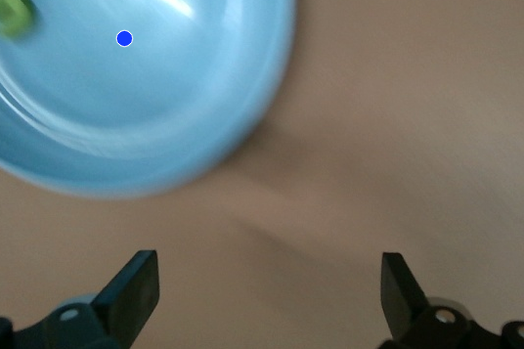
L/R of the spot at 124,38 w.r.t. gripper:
Left
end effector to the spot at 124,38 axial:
0.049 m
